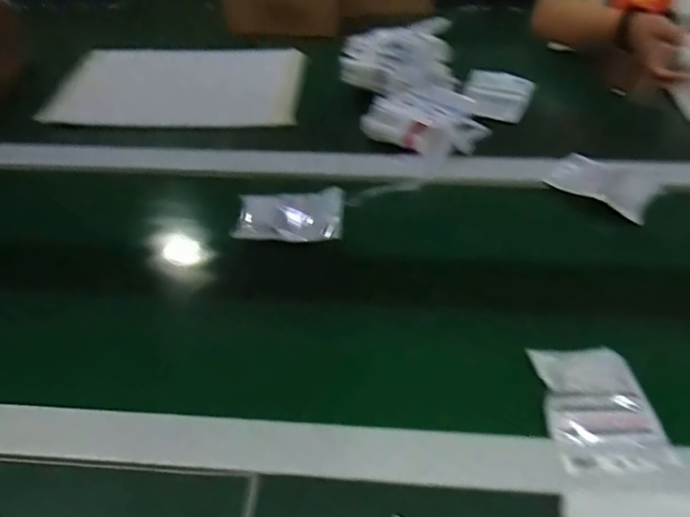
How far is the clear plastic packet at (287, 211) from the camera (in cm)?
68.0
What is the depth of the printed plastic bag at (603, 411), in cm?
49.1
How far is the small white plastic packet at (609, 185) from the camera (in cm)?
71.8
